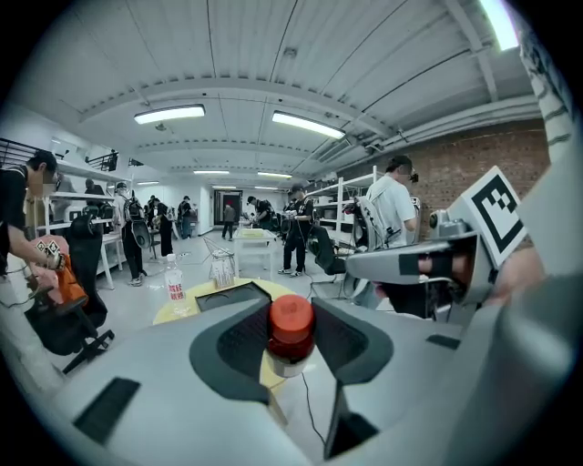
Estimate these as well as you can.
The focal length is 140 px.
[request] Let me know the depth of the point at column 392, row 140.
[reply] approx. 5.9 ft
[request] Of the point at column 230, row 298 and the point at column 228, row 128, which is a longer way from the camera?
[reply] the point at column 228, row 128
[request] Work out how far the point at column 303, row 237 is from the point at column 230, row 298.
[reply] approx. 6.5 ft
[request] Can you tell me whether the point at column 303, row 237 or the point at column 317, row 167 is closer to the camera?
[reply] the point at column 303, row 237
